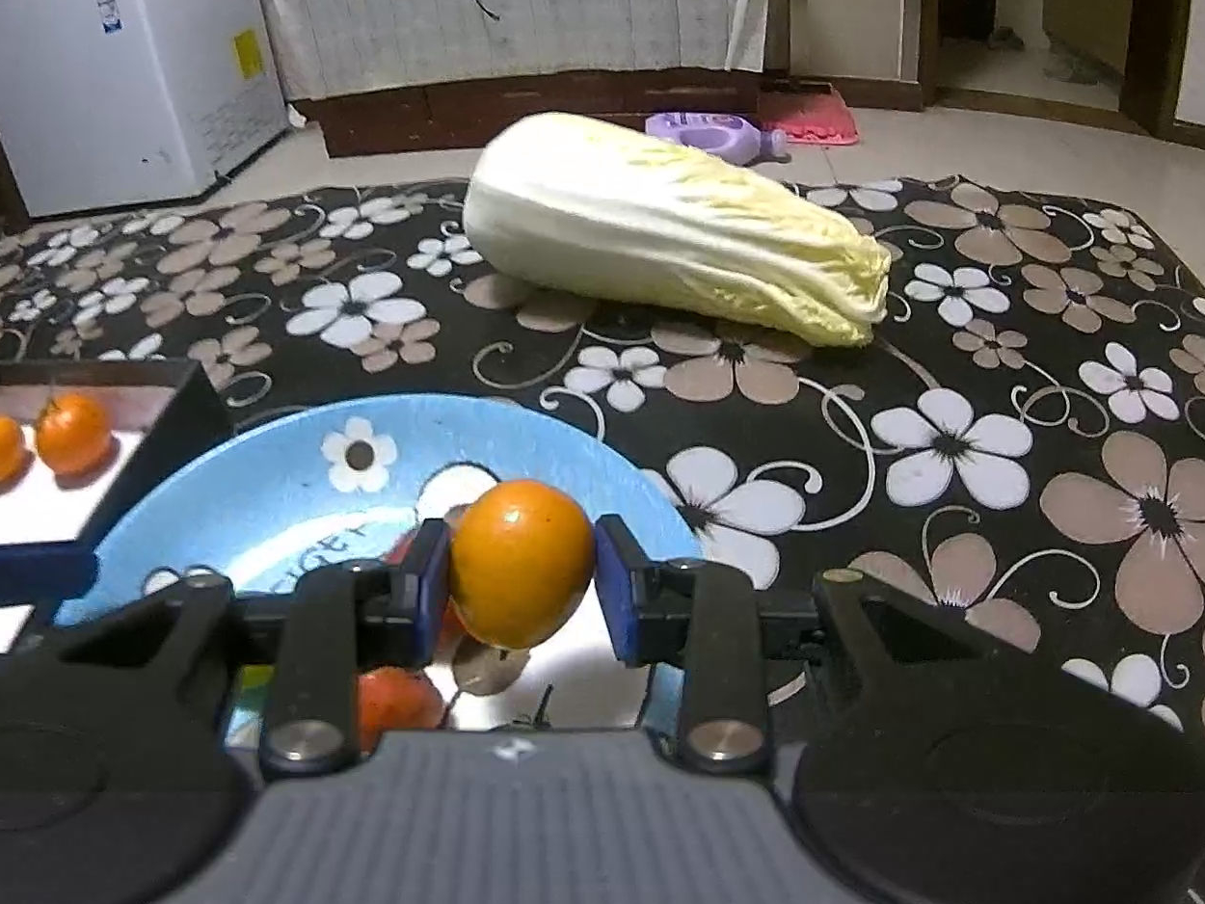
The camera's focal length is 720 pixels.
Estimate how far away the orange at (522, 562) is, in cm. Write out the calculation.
Actual span ≈ 3.3 cm
Edges: (522, 480), (522, 649)
Apparent span = 649 - 480 = 169 px
Distance from the camera = focal length × actual span / apparent span = 720 × 3.3 / 169 = 14.1 cm
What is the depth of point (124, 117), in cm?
168.6
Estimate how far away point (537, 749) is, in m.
0.054
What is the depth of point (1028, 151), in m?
1.531
